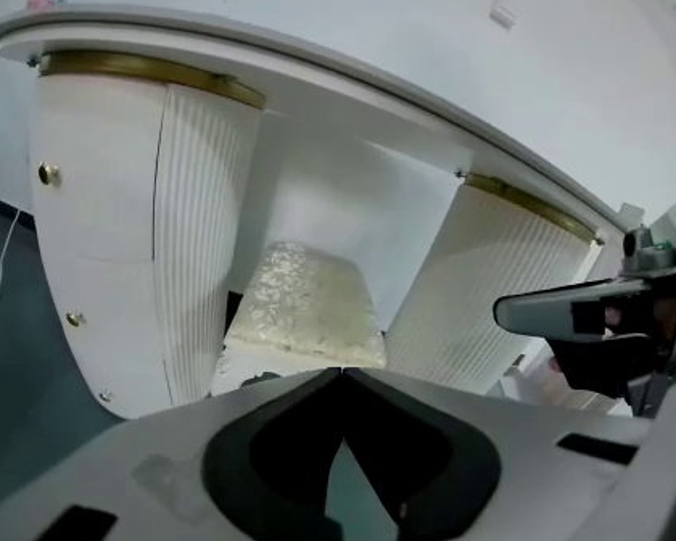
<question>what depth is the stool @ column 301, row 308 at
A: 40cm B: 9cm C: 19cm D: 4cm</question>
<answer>A</answer>
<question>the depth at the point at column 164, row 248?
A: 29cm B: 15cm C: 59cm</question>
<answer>A</answer>
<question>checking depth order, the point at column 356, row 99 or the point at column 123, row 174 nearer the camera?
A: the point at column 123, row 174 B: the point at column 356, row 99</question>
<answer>B</answer>
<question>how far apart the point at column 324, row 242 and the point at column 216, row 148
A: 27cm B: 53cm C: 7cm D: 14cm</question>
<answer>B</answer>
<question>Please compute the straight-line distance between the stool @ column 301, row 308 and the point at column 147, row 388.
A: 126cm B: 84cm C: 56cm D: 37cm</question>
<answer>D</answer>
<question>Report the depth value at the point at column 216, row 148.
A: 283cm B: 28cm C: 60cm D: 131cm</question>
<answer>B</answer>
